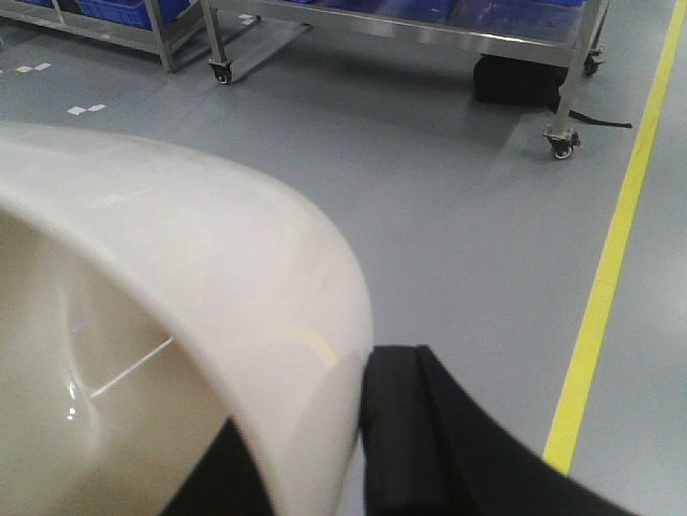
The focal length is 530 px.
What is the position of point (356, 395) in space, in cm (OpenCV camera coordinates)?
(0.3, 3.6, 12.5)

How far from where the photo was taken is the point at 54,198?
0.089 metres

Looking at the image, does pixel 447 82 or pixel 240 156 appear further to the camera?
pixel 447 82

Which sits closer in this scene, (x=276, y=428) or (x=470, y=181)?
(x=276, y=428)

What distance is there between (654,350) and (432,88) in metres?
1.296

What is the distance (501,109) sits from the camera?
2013mm

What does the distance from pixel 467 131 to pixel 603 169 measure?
0.463 meters

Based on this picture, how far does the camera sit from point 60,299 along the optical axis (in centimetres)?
17.2

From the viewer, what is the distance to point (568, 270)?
143.3 centimetres

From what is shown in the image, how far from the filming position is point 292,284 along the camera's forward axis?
110 millimetres

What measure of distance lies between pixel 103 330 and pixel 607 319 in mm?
1359

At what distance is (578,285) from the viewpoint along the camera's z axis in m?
1.394

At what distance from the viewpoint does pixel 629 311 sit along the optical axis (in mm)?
1334

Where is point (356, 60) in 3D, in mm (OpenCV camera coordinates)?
(51, -784, 2343)

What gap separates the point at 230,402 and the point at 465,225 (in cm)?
153.1

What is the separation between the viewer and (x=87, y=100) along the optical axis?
86.09 inches

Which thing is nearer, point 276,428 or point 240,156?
point 276,428
